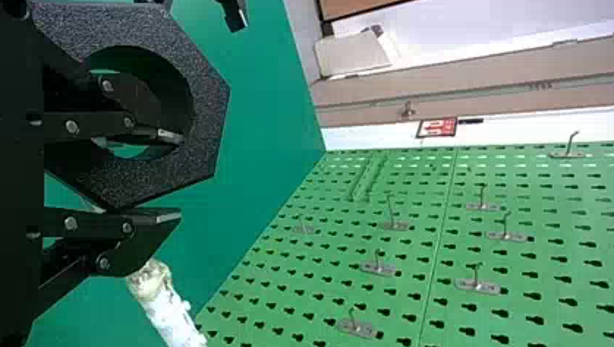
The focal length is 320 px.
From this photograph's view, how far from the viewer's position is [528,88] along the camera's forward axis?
1491mm

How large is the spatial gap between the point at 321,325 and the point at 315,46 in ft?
8.913

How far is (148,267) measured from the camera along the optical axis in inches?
13.17

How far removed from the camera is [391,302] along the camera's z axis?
63.6 cm

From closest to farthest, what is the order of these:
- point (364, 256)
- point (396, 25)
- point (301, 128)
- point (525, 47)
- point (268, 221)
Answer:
point (364, 256), point (268, 221), point (301, 128), point (525, 47), point (396, 25)

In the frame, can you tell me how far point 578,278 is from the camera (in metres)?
0.567

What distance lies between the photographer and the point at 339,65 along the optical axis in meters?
2.905

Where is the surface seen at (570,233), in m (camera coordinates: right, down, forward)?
(0.553, 0.126, 0.651)

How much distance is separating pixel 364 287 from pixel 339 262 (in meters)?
0.101

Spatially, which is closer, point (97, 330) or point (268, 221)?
point (97, 330)

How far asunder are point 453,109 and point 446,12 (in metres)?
1.465

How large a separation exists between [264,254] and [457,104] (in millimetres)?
1221

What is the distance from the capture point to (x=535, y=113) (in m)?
1.282

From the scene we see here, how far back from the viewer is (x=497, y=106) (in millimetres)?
1427

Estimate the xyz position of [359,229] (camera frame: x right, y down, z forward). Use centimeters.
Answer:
(14.2, 15.0, 85.2)

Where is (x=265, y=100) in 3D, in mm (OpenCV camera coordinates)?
(-126, -225, 977)

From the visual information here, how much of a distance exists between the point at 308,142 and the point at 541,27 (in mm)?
2248

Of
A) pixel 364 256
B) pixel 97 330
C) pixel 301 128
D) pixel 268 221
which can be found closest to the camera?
pixel 97 330

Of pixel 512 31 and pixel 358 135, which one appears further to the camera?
pixel 512 31

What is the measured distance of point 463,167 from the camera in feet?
3.143

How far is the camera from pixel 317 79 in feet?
9.762

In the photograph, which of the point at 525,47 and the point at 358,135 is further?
the point at 525,47

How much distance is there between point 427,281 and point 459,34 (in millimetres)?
2551
